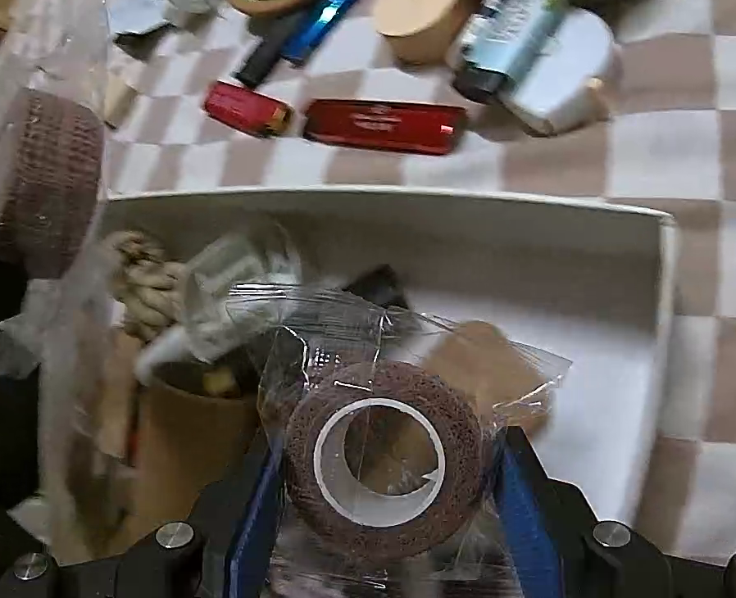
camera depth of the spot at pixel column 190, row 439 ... 0.16 m.
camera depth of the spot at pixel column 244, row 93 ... 0.26 m.
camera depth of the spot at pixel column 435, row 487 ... 0.11 m.
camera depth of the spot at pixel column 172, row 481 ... 0.17 m.
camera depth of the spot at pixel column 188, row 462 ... 0.16 m.
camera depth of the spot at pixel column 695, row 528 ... 0.12 m.
